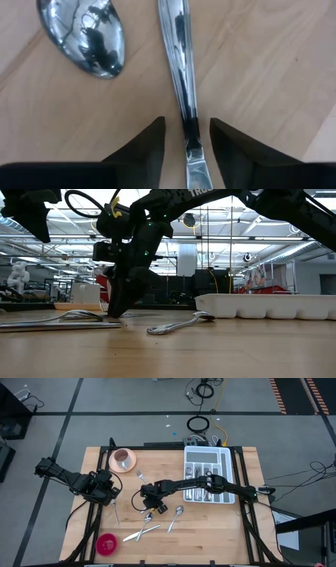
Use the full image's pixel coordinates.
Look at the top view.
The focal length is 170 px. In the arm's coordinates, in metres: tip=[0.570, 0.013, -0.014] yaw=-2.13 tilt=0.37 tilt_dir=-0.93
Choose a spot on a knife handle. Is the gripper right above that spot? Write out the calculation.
Knife handle: at (180, 62)
Where the gripper would land: (185, 124)
Gap right in the picture: about -0.008 m
Gap up in the picture: about 0.035 m
Picture right, in the arm's axes = (cos(yaw), sin(yaw)) = (cos(-2.13), sin(-2.13)) = (-0.531, -0.848)
Picture up, in the arm's axes = (-sin(yaw), cos(yaw)) = (0.848, -0.531)
Move = gap right * picture right + gap up * picture up = -0.008 * (-0.531, -0.848) + 0.035 * (0.848, -0.531) = (0.034, -0.012) m
Target = tip + move = (0.570, 0.013) + (0.034, -0.012) = (0.604, 0.001) m
Distance to move = sqrt(0.034^2 + (-0.012)^2) = 0.036 m
Lined up (within 0.02 m)? 0.036 >= 0.02, so no
